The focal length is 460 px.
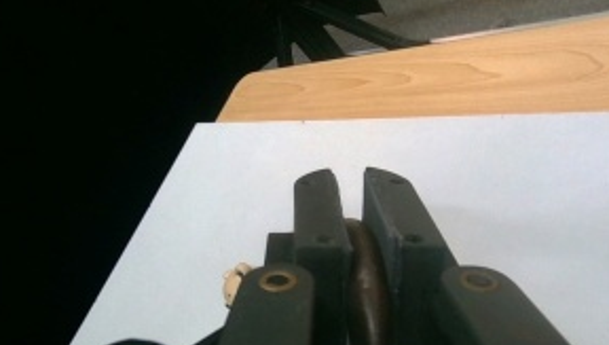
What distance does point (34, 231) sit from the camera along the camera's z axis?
105.1 centimetres

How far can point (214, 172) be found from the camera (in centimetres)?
51.6

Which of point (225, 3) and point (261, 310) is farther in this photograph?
point (225, 3)

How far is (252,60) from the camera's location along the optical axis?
56.33 inches

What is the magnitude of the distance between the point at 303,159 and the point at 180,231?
0.540ft

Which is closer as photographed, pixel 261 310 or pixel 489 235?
pixel 261 310

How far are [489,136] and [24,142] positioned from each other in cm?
103.8

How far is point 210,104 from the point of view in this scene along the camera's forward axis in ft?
4.399

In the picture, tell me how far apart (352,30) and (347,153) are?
119.8 centimetres

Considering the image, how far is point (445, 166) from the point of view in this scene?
0.327 metres

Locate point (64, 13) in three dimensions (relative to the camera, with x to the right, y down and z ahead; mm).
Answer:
(-553, -366, 1066)

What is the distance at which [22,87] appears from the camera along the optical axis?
3.338ft

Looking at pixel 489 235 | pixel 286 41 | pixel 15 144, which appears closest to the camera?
pixel 489 235

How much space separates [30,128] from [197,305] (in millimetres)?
841

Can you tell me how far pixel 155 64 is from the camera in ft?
4.005

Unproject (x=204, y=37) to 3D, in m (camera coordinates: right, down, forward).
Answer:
(-0.284, -0.382, 1.310)

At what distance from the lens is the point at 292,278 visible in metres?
0.073

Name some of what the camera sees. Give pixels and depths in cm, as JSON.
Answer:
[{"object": "thin dark brown handle", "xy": [368, 316], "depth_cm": 8.0}]
